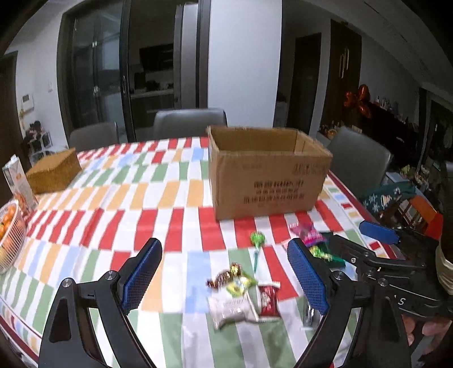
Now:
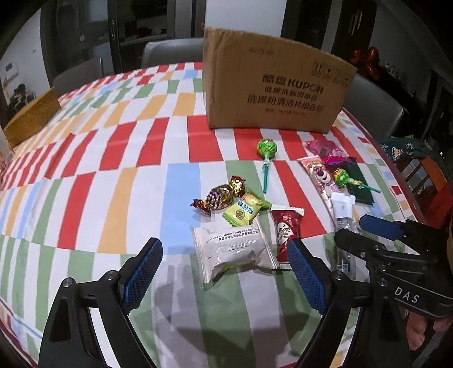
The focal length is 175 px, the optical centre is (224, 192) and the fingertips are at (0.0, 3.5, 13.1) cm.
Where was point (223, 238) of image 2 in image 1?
[225, 304]
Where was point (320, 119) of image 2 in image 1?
[303, 202]
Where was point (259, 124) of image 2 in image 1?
[253, 214]
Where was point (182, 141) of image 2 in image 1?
[196, 232]
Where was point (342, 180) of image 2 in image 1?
[314, 256]
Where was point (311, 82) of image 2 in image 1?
[292, 179]
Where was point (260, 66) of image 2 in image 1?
[252, 177]
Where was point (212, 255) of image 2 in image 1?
[219, 313]
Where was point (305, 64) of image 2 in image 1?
[287, 168]
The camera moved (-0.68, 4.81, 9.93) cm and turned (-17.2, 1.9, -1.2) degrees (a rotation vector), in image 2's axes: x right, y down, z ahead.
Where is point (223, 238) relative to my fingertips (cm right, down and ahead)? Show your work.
Match in image 1: (225, 304)
Lens distortion: too large to triangulate
Depth by eye ~ 12.5 cm
Right of the camera = (x - centre x) * depth / focal length = (223 - 224) * 12.5 / 175 = -0.1 cm
Down from the camera = (y - centre y) * depth / focal length = (238 - 192) * 12.5 / 175 = 3.3 cm
From the fingertips = (right, down, depth) - fingertips = (-0.1, 3.3, 12.5) - (0.0, 3.5, 13.1) = (-0.1, -0.2, -0.6) cm
Would closing now pinch that exact spot? yes
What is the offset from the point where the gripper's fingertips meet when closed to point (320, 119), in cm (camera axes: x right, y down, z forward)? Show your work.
Match in image 1: (303, 202)
Lens distortion: too large to triangulate
Depth by eye ~ 25.3 cm
Right of the camera ~ 16.9 cm
Down from the camera ~ -12.8 cm
From the fingertips = (right, down, depth) - fingertips = (16.9, -12.8, 25.3) - (0.0, 3.5, 13.1) = (16.9, -16.3, 12.2) cm
Would closing now pinch that exact spot? no
